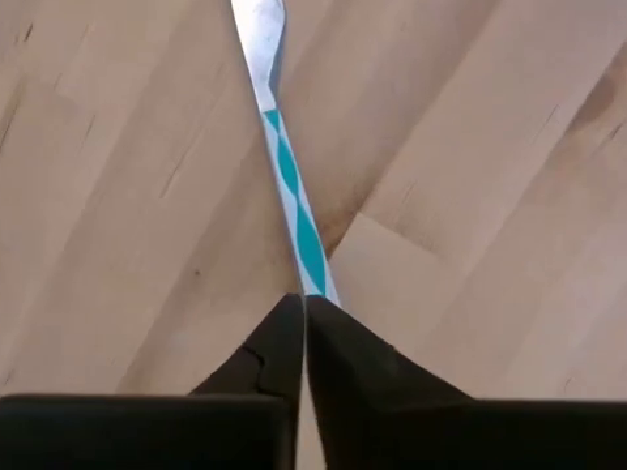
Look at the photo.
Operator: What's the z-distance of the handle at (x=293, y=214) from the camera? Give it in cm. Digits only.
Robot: 15.1
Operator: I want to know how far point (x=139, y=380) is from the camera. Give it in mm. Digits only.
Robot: 164
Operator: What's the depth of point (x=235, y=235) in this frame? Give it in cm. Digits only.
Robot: 15.9
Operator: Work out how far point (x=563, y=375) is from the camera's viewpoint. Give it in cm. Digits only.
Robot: 16.5
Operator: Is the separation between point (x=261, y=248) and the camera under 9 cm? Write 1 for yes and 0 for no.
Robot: 0
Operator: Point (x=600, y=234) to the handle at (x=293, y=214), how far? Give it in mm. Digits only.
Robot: 108
